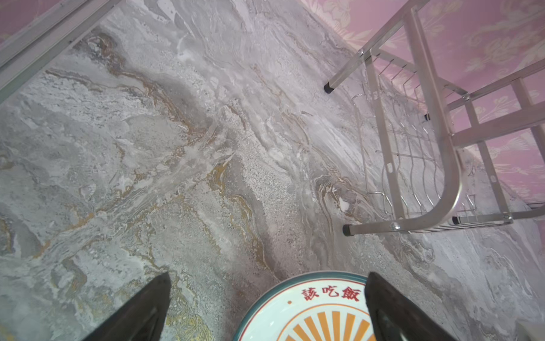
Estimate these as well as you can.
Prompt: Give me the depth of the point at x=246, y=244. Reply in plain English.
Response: Along the camera's viewing axis, the point at x=246, y=244 is 232 millimetres out.

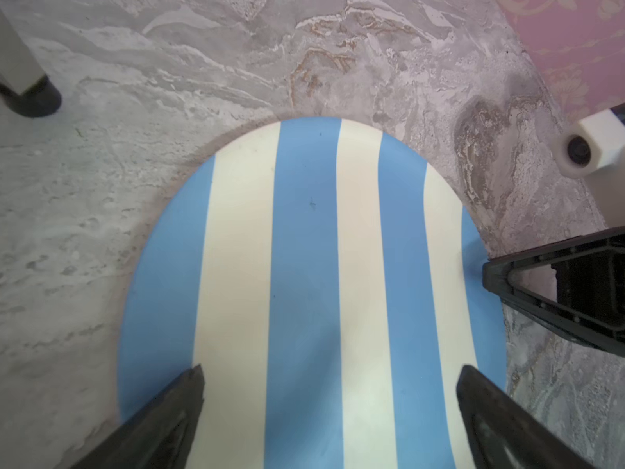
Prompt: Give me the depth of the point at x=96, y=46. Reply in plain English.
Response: Along the camera's viewing axis, the point at x=96, y=46 is 122 millimetres out.

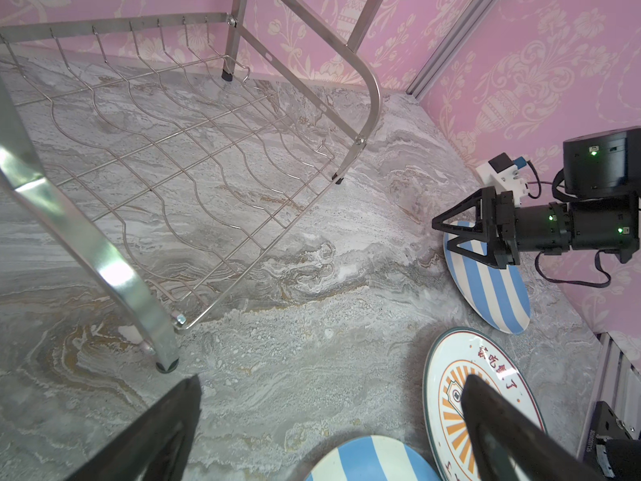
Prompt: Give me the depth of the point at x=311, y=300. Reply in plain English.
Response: Along the camera's viewing axis, the point at x=311, y=300 is 311 millimetres out.

